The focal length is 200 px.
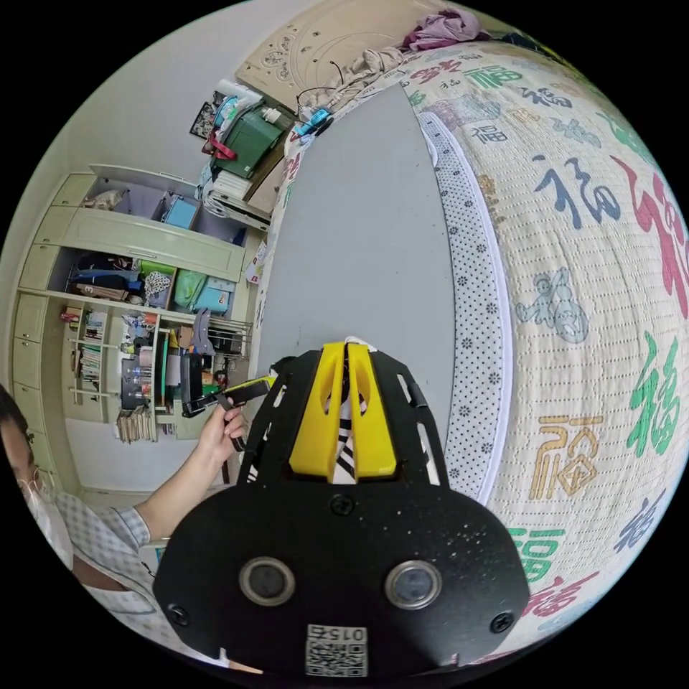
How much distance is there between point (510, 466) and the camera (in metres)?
0.134

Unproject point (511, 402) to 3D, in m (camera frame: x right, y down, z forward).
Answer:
(0.151, 0.047, 0.145)

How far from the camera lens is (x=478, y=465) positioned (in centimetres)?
15.4

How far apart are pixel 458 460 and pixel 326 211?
49.1cm

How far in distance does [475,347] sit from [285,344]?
345 mm

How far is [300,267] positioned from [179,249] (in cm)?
206.7

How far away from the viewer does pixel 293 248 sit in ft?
1.489

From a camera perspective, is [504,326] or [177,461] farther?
[177,461]

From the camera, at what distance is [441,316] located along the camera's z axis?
0.200 m

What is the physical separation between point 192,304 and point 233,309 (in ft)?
1.498

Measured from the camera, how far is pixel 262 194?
1.045m

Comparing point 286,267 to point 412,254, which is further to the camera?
point 286,267

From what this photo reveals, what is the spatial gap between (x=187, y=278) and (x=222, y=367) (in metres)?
1.224

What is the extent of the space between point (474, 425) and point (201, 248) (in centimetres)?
248.7

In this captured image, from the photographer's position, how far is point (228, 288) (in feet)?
6.563

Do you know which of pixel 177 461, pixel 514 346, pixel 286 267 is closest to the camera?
pixel 514 346

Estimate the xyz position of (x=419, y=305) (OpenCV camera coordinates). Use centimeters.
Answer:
(8.3, -5.2, 21.9)

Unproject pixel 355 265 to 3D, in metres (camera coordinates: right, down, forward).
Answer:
(0.014, -0.132, 0.297)

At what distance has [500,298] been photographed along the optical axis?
0.158 meters

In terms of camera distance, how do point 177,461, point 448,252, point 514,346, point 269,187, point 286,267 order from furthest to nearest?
point 177,461 → point 269,187 → point 286,267 → point 448,252 → point 514,346

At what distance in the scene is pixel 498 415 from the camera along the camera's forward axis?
0.493 feet

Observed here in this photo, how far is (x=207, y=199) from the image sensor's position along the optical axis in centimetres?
105.3

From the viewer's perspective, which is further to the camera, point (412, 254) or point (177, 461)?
point (177, 461)
